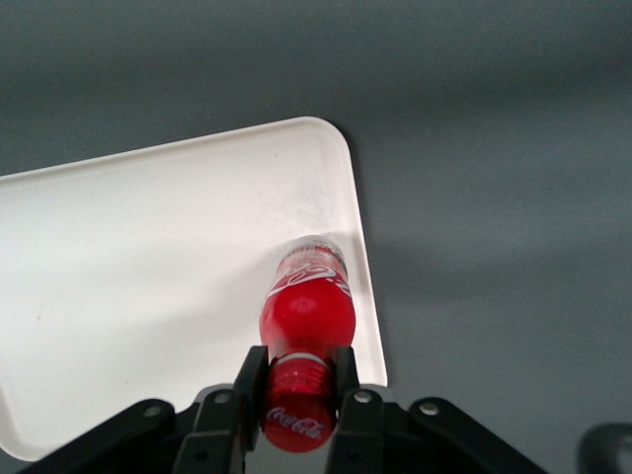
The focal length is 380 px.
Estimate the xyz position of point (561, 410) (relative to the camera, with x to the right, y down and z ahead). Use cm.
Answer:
(22.1, 15.9, 34.6)

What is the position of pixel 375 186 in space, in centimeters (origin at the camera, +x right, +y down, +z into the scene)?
(4.5, -4.2, 31.5)

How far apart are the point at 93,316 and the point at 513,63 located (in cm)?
41.5

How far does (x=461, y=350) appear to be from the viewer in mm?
338

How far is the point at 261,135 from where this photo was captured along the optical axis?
1.012ft

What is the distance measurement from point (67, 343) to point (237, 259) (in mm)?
181

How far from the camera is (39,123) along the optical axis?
313 mm

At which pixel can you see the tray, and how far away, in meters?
[148,276], 0.332 meters

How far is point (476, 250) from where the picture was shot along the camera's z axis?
32.2 cm

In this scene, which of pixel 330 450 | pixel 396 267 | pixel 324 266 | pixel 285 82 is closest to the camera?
pixel 330 450

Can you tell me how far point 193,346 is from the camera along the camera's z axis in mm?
342

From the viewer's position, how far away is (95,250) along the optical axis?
0.330 meters

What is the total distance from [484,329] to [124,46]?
0.383 m

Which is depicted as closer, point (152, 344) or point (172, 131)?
point (172, 131)

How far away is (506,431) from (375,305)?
17.4 centimetres

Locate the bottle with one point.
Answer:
(308,308)

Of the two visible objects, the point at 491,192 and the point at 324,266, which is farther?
the point at 491,192

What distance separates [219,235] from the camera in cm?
32.4

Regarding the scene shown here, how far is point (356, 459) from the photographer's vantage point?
7.6cm
